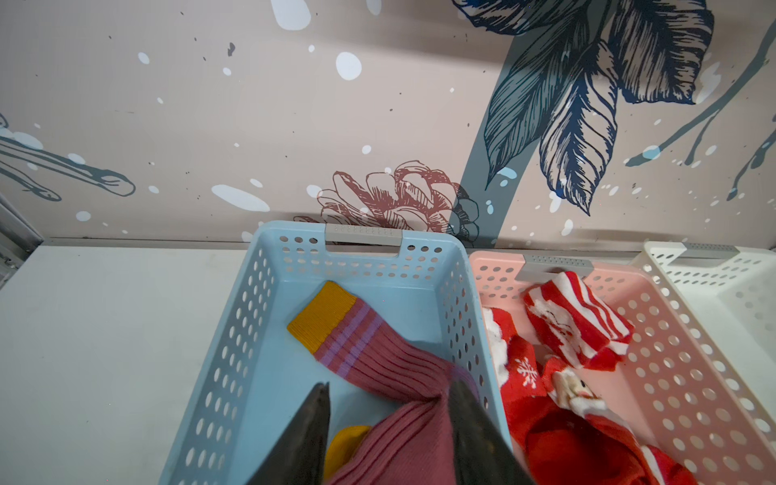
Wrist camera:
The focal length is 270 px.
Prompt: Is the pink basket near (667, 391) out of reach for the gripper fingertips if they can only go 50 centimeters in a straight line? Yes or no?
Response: No.

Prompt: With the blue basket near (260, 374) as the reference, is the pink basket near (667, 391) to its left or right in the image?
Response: Right.

